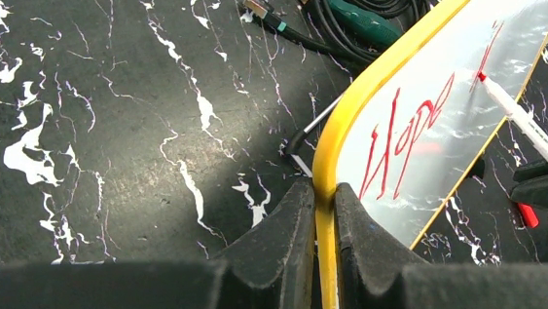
Could you estimate how far the whiteboard at (x=416, y=118) is from the fingertips of the gripper? No need to be exact.

54 millimetres away.

Robot, how far forward along the approach axis is the white marker at (x=545, y=146) from your fingertips? No need to be exact.

Roughly 78 millimetres ahead of the tips.

Relative to the TCP, is the white marker at (x=545, y=146) off to the right? (yes/no)

Yes.

